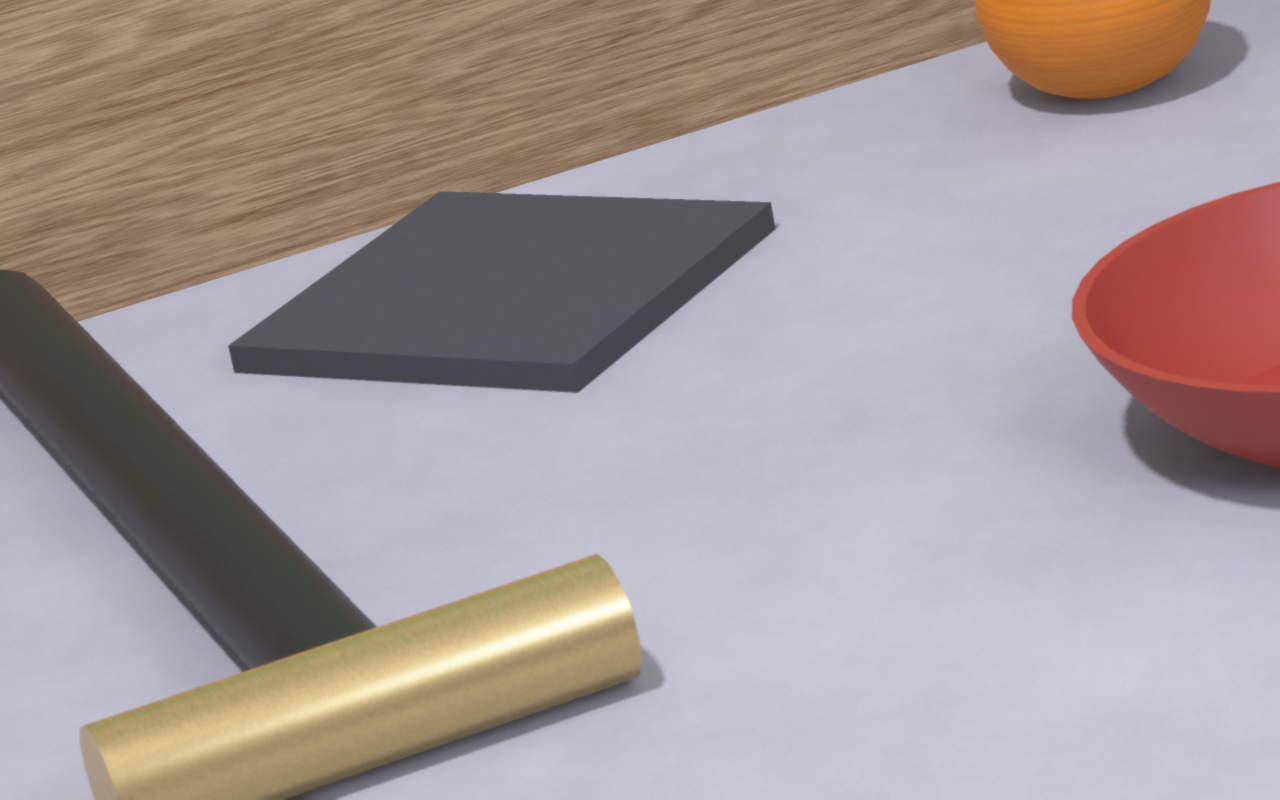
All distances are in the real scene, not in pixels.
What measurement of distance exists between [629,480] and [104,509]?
0.127 m

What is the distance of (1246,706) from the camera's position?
91.2 cm

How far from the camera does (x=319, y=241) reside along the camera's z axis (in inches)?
63.62

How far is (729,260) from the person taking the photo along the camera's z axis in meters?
1.175

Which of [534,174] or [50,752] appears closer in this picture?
[50,752]

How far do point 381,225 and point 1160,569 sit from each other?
0.683m

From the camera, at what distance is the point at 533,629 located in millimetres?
950

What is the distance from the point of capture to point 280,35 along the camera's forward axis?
1589 millimetres

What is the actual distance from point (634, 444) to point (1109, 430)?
111mm

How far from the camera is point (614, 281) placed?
1.159 metres

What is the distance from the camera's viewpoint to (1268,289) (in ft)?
3.479

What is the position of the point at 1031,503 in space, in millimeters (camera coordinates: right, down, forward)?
(83, 22, 1015)

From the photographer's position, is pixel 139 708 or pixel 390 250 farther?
pixel 390 250

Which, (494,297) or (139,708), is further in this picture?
(494,297)

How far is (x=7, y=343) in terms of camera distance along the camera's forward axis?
3.779ft

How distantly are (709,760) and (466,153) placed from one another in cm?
71.6

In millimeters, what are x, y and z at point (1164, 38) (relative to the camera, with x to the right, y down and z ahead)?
(133, -92, 1215)
